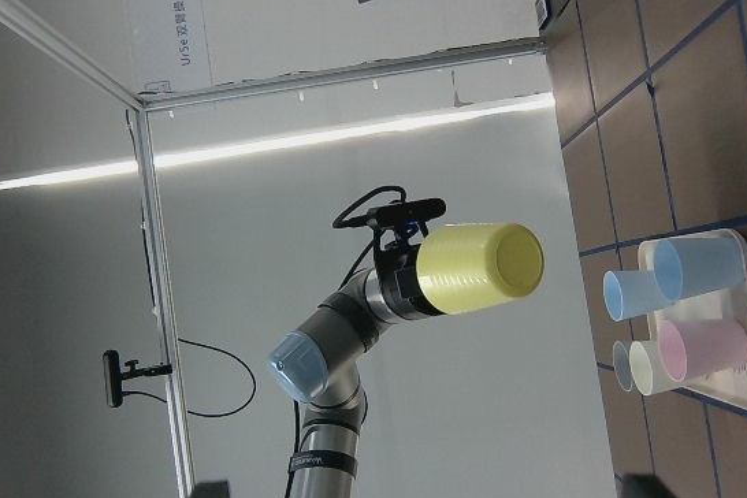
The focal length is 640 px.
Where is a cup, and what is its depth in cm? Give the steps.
Position in the image: (698, 348)
Edges: (704, 321), (705, 374)
Span in pixels = √((705 - 704)² + (374 - 321)²) = 53 px
Real span ≈ 6.4 cm
Depth = focal length · real span / span in pixels = 640 · 6.4 / 53 = 77.3 cm
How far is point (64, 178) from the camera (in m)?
2.736
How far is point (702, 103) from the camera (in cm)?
79.0
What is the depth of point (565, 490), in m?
2.553
